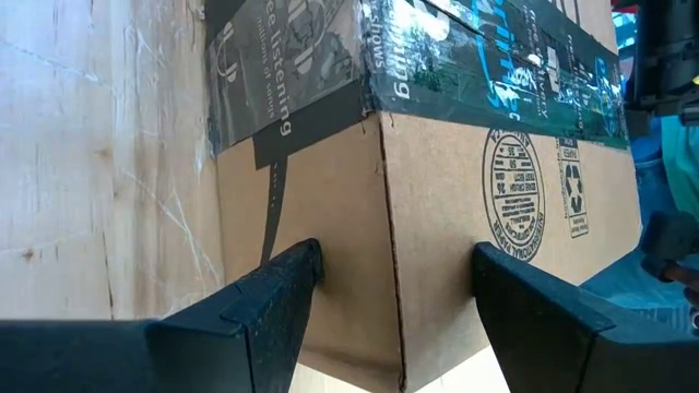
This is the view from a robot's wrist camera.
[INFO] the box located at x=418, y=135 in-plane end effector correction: right: 0.8 centimeters, up: 3.9 centimeters
